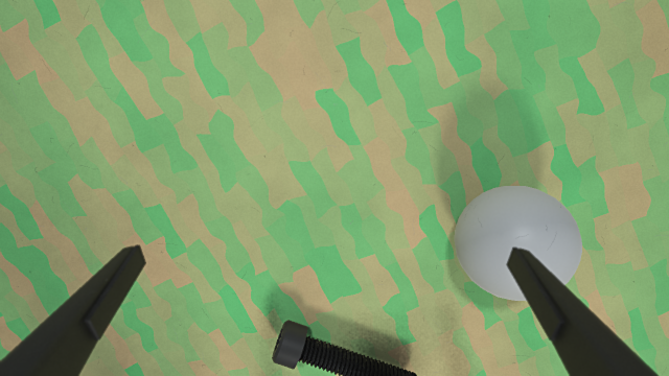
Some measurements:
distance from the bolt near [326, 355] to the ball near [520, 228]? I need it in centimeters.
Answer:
Approx. 13.0 cm
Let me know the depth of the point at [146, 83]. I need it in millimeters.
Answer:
Approx. 193 mm
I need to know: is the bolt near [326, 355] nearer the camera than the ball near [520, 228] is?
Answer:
No
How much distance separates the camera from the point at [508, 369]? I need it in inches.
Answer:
Approx. 9.2 in
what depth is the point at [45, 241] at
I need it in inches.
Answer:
Approx. 8.5 in
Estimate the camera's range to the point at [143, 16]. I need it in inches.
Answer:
Approx. 7.3 in
